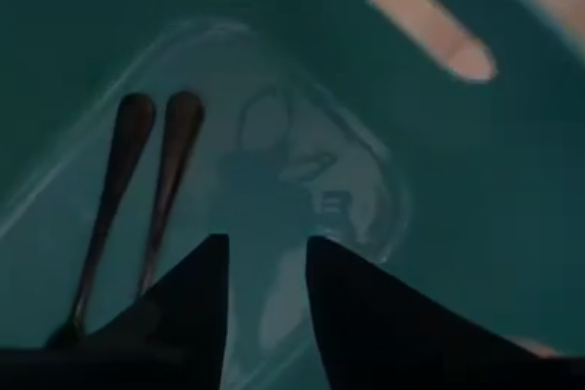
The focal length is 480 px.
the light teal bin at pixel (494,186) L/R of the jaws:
right
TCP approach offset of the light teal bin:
5.1cm
